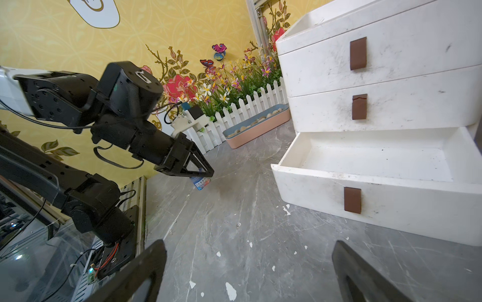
[request] The bottom drawer located at x=414, y=171 sits on which side of the fingers, left or right?
[reply] right
[request] In the wrist image, what vertical offset does the brown handle located at x=359, y=44 have from the end effector's pointing axis?
[reply] 4.2 inches up
[request] Distance from the end of the fingers to the white top drawer located at x=427, y=40, please.
[reply] 11.7 inches
[request] Left or right of the gripper: the brown handle located at x=359, y=44?
[reply] right
[request] Distance of the bottom drawer located at x=414, y=171 from the lens?
[reply] 11.4 inches
